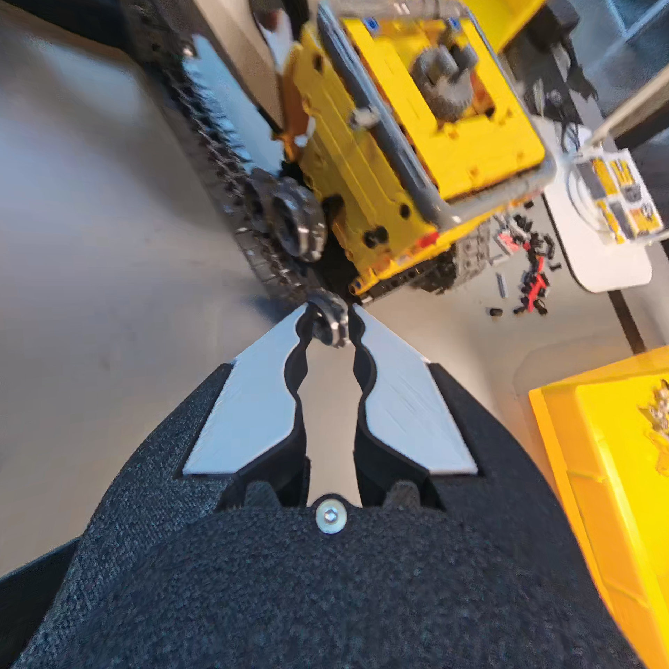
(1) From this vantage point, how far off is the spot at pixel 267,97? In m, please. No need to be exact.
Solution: 0.13 m.
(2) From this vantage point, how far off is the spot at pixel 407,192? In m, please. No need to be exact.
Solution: 0.10 m.
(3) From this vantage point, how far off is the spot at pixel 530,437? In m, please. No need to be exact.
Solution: 0.24 m.
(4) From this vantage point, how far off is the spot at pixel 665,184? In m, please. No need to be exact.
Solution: 2.10 m.
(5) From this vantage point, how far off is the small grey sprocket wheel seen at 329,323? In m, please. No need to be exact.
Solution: 0.15 m.
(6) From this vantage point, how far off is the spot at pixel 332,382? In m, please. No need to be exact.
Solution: 0.19 m.
